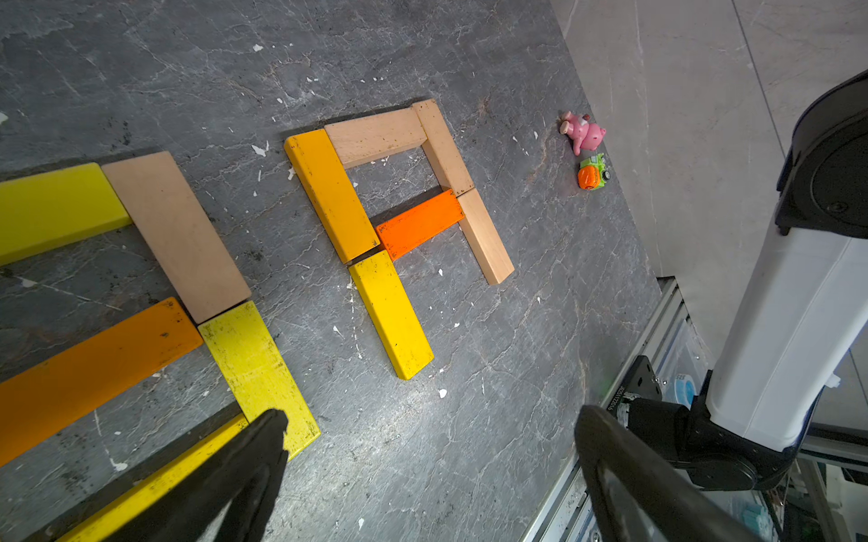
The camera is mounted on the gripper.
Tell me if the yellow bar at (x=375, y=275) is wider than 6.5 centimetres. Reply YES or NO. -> NO
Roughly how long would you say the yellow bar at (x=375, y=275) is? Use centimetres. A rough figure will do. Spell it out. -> nine centimetres
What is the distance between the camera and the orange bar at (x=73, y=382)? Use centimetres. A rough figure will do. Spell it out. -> fourteen centimetres
